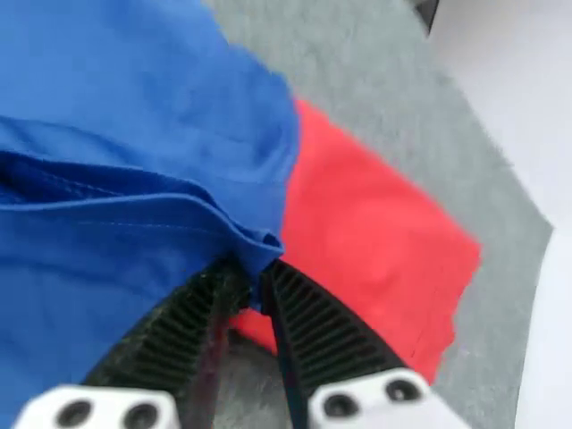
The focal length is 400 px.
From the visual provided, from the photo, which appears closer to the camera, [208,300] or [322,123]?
[208,300]

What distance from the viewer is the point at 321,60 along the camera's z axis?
11.87 inches

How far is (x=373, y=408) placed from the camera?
0.073m

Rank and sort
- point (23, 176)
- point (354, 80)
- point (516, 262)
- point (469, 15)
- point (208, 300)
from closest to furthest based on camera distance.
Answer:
point (208, 300) → point (23, 176) → point (354, 80) → point (516, 262) → point (469, 15)

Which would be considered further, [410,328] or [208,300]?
[410,328]

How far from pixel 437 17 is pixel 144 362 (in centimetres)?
108.7

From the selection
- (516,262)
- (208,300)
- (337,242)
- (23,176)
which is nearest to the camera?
(208,300)

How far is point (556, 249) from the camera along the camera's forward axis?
1.691 ft

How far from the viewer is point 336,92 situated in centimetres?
30.8

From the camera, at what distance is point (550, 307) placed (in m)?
0.478

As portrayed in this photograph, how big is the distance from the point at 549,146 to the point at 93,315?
66.2 cm

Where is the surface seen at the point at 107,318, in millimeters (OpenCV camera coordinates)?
(-67, 42, 158)

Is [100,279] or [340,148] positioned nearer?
[100,279]

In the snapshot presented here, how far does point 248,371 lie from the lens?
0.775ft

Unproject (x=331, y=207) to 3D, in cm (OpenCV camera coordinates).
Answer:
(2.8, -0.1, 22.4)

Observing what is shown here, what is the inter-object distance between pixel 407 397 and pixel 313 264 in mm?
129

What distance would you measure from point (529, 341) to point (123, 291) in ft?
1.582

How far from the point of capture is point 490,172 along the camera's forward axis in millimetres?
451

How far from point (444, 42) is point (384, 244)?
82.7 cm

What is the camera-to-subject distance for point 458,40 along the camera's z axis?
0.870 meters

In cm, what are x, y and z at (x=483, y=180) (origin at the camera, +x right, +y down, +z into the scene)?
(22.0, -3.2, 44.1)

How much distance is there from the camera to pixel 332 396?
3.00 inches

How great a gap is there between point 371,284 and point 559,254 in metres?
0.407
